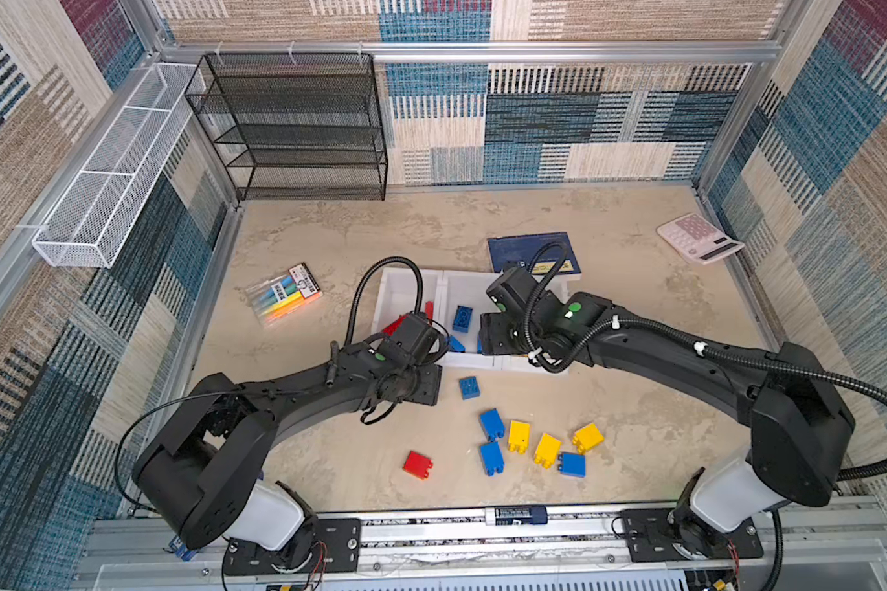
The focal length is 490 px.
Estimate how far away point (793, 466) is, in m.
0.444
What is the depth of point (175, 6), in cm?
89.4
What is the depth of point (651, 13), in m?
0.925
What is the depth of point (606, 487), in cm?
80.4
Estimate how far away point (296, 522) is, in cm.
63.4
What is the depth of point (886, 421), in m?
0.758
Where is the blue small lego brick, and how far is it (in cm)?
(469, 386), 89.0 cm
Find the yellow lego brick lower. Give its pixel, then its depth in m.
(548, 449), 0.816 m
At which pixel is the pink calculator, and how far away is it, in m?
(705, 243), 1.088 m
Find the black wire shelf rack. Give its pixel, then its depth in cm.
(280, 125), 111.2 cm
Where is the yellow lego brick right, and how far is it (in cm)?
(588, 438), 82.7 cm
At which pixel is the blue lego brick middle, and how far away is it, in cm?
(491, 421), 84.4 cm
